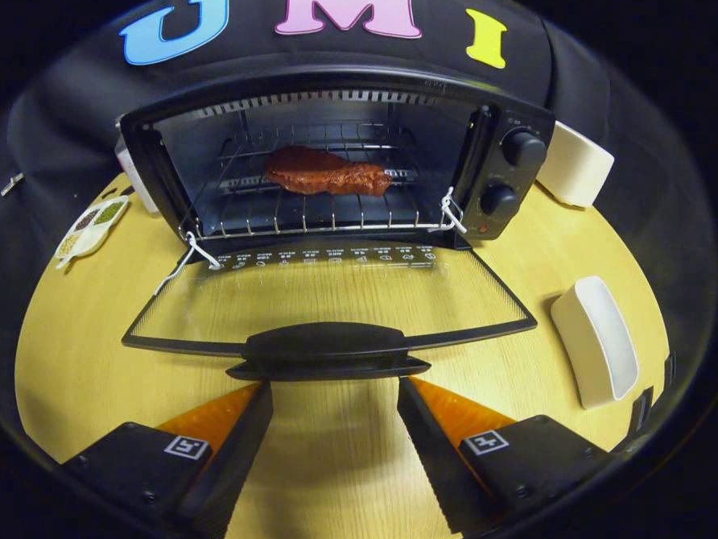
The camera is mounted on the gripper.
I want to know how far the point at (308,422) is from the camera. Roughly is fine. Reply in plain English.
Approximately 155 millimetres.
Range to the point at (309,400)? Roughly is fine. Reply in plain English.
Roughly 167 millimetres from the viewpoint.
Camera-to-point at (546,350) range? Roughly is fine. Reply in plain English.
It's 195 millimetres away.
